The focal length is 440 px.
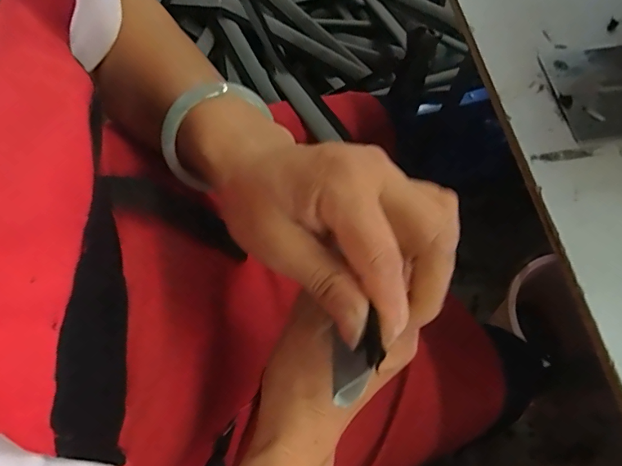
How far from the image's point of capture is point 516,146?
1.165ft

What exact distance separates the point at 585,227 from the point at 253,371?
0.870ft

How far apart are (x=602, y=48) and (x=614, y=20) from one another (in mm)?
40

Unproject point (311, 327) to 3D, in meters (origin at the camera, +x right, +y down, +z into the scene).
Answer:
(0.001, 0.050, 0.225)

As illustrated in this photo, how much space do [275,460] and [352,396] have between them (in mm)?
77

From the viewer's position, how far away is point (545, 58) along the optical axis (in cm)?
39.1

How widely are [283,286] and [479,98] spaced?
525 mm

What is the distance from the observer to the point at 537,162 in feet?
1.132

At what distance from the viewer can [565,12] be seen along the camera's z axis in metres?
0.421

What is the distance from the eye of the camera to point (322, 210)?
185mm

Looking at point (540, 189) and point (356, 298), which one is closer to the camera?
point (356, 298)

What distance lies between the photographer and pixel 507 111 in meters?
0.365

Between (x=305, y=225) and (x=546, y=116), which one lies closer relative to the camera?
(x=305, y=225)

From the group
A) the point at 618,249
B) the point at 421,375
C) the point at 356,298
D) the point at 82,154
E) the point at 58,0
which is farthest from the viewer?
the point at 421,375

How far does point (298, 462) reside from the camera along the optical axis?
214 millimetres

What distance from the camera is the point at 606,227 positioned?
1.039 ft

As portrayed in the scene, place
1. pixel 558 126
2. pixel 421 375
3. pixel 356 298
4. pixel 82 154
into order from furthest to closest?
pixel 421 375, pixel 558 126, pixel 82 154, pixel 356 298

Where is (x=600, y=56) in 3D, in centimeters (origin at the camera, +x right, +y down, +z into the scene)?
(25.3, -15.2, 38.9)

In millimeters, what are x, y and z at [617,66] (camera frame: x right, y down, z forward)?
(265, -141, 383)

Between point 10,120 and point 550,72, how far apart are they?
1.280ft

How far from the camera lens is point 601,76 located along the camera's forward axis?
0.378 m

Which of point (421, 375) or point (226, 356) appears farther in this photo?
point (421, 375)

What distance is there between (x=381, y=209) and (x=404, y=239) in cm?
1.6
